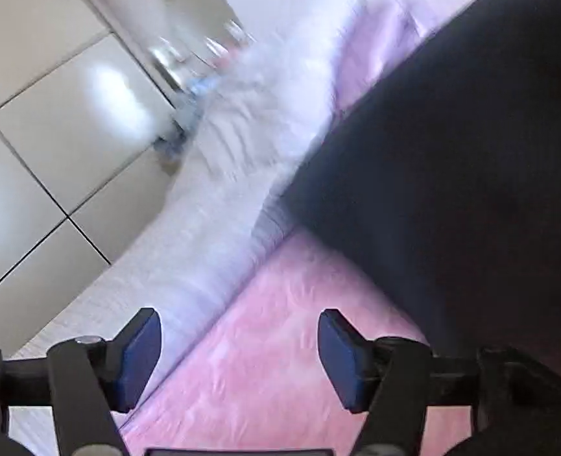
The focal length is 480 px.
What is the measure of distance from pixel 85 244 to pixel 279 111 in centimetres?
136.6

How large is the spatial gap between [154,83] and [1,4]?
93.0 centimetres

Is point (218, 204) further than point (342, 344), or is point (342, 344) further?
point (218, 204)

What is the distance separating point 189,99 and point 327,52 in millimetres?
977

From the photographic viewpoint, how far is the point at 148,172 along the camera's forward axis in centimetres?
233.0

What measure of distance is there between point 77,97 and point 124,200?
0.564m

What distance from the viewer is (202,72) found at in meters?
2.203

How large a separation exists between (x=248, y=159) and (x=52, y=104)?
1.420m

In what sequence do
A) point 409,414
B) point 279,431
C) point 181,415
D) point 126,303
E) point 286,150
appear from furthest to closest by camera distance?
point 286,150 → point 126,303 → point 181,415 → point 279,431 → point 409,414

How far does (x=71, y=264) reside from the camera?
2041 mm

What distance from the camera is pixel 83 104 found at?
7.111ft

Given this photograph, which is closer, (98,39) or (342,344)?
(342,344)

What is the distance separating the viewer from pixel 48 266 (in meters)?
1.968

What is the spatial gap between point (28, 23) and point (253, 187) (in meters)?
1.810

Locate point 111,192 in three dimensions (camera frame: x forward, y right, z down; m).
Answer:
(2.203, -0.801, -0.163)

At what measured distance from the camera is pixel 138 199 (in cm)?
228.1

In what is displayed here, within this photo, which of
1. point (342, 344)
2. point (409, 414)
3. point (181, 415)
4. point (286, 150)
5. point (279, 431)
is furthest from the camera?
point (286, 150)

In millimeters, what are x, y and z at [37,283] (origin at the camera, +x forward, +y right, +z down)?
(1929, -1055, 254)

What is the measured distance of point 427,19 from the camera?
1284 mm

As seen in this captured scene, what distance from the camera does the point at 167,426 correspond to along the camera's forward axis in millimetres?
666

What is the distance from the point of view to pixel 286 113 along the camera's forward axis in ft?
3.609

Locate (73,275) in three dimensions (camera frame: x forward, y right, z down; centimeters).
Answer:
(203.3, -92.3, 22.0)

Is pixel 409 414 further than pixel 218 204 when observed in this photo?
No
